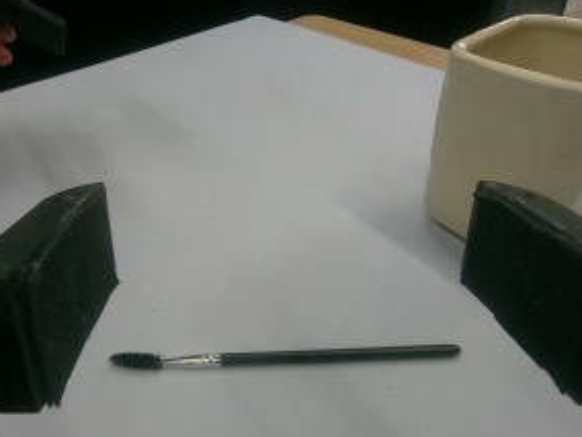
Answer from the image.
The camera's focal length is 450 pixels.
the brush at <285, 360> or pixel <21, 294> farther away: The brush at <285, 360>.
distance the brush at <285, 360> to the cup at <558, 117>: 16.2 centimetres.
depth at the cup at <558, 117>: 19.7 centimetres.
